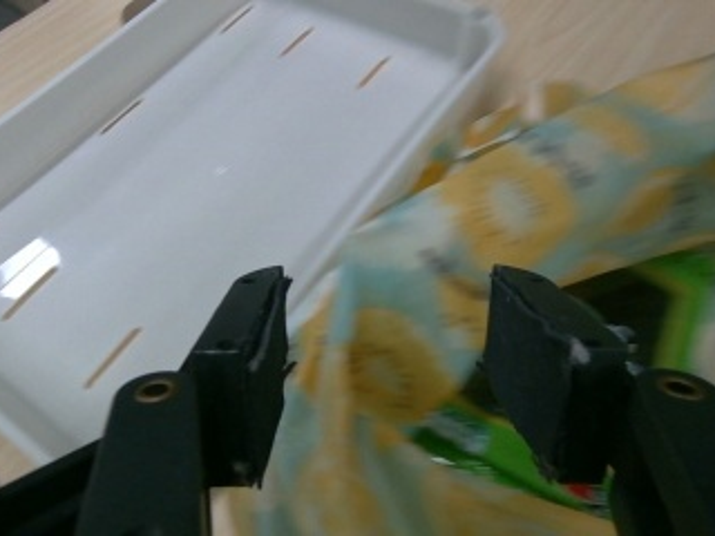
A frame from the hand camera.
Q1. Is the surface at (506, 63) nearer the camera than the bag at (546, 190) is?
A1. no

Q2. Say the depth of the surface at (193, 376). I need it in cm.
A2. 7.1 cm or so.

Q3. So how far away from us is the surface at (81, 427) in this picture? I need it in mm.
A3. The depth is 213 mm.

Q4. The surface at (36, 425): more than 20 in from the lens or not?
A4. no

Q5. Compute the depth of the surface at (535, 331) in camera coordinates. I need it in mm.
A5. 83 mm.

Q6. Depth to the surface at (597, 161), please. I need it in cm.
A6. 19.3 cm or so.

